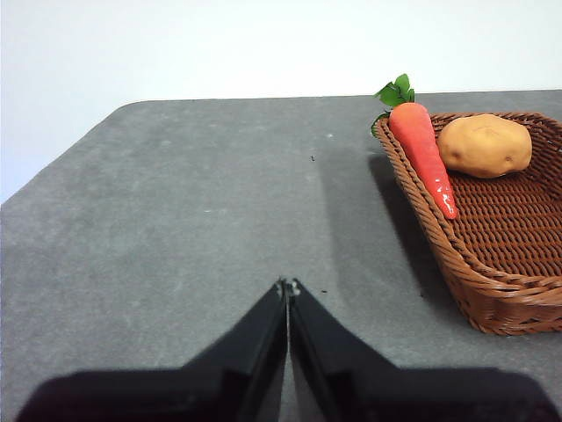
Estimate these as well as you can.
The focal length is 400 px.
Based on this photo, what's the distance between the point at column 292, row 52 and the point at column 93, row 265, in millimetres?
Estimated: 545 millimetres.
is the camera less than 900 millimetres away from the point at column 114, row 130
yes
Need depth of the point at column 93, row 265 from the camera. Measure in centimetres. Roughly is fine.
Somewhere near 34 centimetres.
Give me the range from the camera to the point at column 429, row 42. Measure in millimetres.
722 millimetres.
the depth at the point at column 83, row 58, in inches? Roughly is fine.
The point at column 83, row 58 sits about 29 inches away.
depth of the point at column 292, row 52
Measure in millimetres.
Roughly 729 millimetres from the viewpoint.
